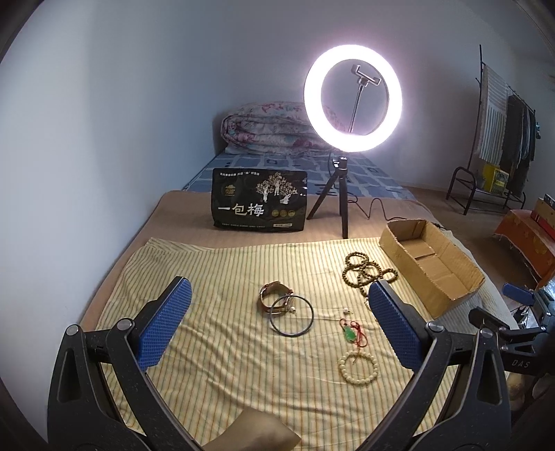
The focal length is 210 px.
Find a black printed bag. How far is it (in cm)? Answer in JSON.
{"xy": [258, 203], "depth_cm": 51.7}
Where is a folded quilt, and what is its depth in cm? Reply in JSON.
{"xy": [267, 128], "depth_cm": 117.9}
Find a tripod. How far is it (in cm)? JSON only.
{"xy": [343, 199], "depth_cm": 52.2}
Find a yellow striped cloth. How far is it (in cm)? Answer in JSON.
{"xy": [215, 347], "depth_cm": 26.8}
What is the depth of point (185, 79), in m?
0.665
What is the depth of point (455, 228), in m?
1.218
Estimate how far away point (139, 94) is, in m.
0.417
